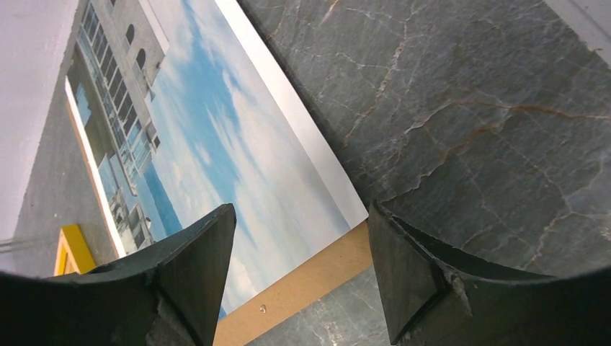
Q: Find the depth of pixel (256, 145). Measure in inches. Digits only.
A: 8.0
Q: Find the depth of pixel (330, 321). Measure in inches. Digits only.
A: 7.0
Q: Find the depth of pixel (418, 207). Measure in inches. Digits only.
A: 5.6
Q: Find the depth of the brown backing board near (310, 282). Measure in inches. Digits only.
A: 7.1
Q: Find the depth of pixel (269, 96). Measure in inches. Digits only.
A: 7.6
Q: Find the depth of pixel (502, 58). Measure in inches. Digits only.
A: 4.7
